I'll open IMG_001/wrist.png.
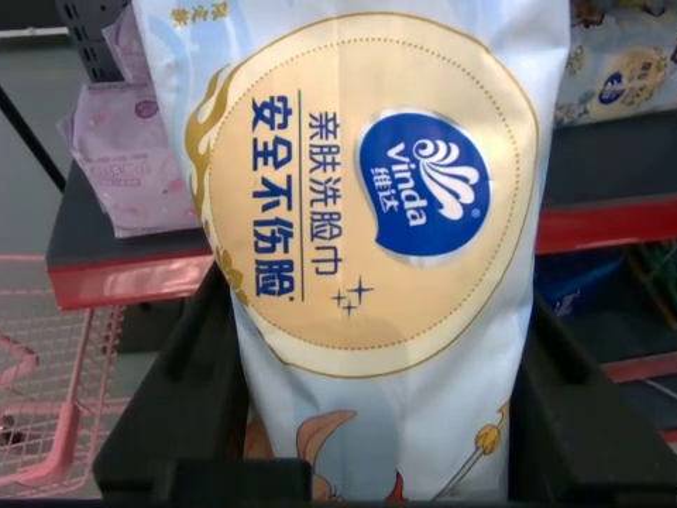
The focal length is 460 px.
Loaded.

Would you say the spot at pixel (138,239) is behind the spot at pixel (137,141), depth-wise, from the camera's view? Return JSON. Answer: {"estimate": true}
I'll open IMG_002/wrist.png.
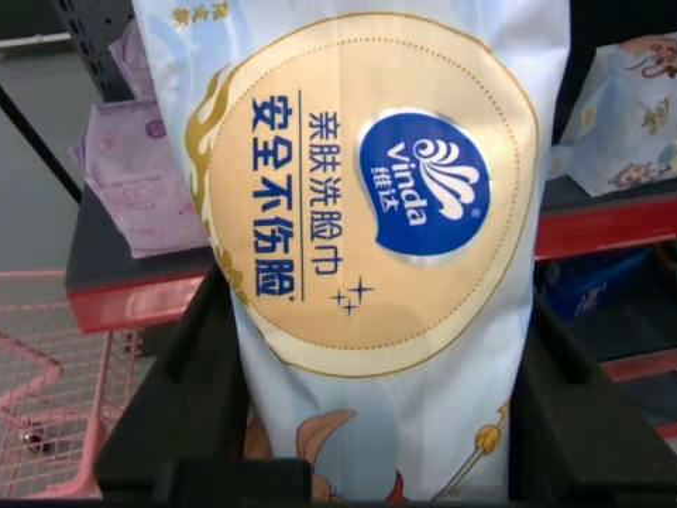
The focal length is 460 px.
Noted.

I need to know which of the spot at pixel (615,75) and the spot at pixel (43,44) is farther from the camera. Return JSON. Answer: {"estimate": "spot at pixel (43,44)"}
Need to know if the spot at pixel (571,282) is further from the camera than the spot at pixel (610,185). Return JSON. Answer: {"estimate": true}
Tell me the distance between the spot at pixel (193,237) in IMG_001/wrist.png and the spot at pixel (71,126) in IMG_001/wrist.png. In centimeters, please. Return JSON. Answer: {"estimate_cm": 11.8}
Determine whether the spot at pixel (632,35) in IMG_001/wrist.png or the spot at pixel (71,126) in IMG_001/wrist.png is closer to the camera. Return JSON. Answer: {"estimate": "spot at pixel (71,126) in IMG_001/wrist.png"}
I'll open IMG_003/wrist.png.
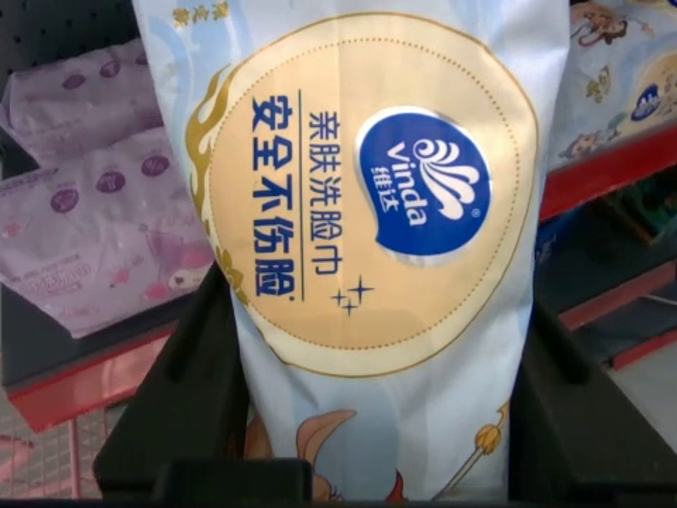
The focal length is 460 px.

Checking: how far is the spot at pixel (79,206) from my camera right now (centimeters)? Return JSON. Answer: {"estimate_cm": 28.3}
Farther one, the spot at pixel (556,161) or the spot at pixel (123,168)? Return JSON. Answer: {"estimate": "spot at pixel (556,161)"}
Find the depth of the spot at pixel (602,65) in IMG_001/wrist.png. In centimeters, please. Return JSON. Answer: {"estimate_cm": 43.6}
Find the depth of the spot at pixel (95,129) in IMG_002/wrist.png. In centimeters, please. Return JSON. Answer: {"estimate_cm": 33.0}
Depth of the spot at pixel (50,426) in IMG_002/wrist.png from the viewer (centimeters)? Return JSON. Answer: {"estimate_cm": 109.4}
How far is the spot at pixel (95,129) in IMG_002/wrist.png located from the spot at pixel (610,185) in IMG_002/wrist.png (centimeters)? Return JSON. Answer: {"estimate_cm": 40.3}
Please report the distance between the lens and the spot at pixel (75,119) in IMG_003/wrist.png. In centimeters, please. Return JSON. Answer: {"estimate_cm": 36.0}
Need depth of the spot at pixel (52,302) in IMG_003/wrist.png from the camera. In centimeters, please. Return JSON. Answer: {"estimate_cm": 28.9}
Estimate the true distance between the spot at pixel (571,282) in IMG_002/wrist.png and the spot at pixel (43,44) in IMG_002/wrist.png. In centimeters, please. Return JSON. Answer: {"estimate_cm": 255.8}
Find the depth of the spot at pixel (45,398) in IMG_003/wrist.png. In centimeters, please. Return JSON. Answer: {"estimate_cm": 33.4}
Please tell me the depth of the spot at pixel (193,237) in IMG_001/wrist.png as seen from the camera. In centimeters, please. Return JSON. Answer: {"estimate_cm": 38.3}
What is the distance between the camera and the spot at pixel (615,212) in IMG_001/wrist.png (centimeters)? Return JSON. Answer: {"estimate_cm": 42.4}
